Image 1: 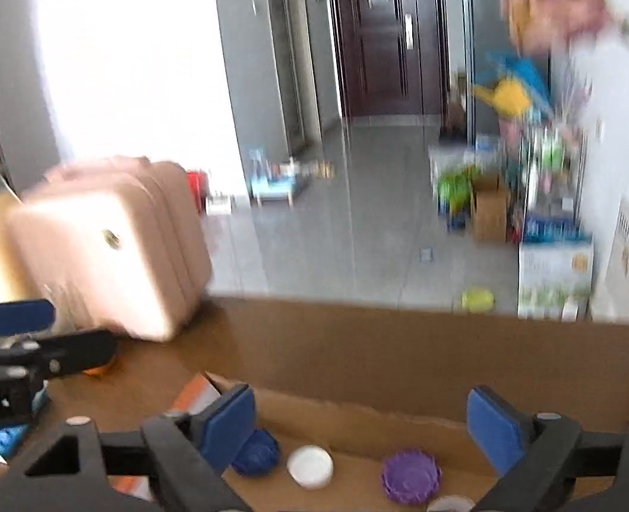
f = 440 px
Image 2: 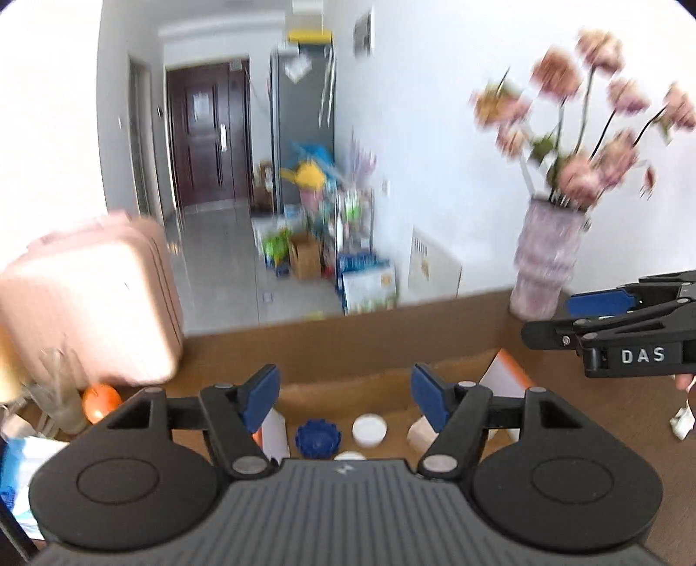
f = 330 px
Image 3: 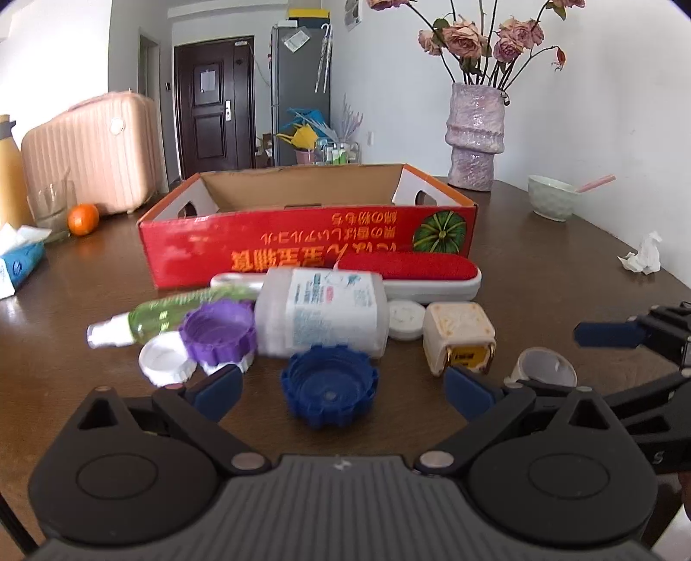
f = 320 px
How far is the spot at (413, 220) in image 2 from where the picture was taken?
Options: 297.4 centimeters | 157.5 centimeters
157.5 centimeters
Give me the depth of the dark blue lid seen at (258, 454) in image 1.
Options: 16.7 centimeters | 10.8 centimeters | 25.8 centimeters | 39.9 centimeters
39.9 centimeters
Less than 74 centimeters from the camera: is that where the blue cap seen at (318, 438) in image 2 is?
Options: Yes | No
Yes
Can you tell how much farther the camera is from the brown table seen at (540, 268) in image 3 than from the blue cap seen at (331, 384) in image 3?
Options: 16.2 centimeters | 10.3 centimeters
16.2 centimeters
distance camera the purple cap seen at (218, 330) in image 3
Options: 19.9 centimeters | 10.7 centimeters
19.9 centimeters
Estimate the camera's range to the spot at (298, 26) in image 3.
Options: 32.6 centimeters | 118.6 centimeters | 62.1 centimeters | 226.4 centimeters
226.4 centimeters
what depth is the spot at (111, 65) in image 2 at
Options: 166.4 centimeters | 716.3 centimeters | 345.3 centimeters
166.4 centimeters
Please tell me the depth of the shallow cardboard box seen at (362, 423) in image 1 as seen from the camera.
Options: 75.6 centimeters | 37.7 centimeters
37.7 centimeters
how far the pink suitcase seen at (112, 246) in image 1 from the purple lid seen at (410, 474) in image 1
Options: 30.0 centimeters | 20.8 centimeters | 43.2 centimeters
43.2 centimeters
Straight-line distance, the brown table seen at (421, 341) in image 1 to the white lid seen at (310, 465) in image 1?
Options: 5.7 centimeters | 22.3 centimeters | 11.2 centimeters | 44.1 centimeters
22.3 centimeters
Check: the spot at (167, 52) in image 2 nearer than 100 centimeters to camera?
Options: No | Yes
No
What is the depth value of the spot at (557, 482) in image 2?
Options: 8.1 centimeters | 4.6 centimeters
4.6 centimeters
